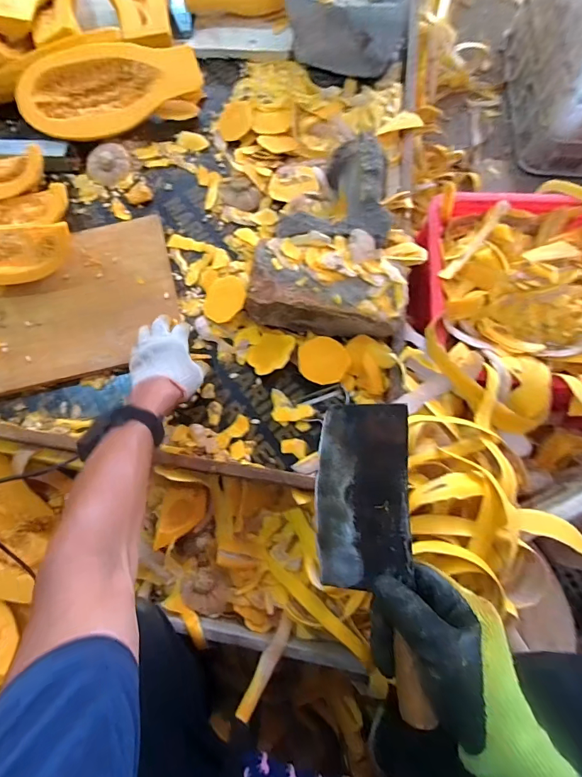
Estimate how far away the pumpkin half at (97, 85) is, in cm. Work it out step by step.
Edges: (19, 114), (195, 55)
Real size ≈ 36.4 cm
Apparent size = √((195 − 19)² + (114 − 55)²) = 186 px
Focal length ≈ 390 px
Depth = focal length × real size / apparent size = 390 × 36.4 / 186 = 76.3 cm
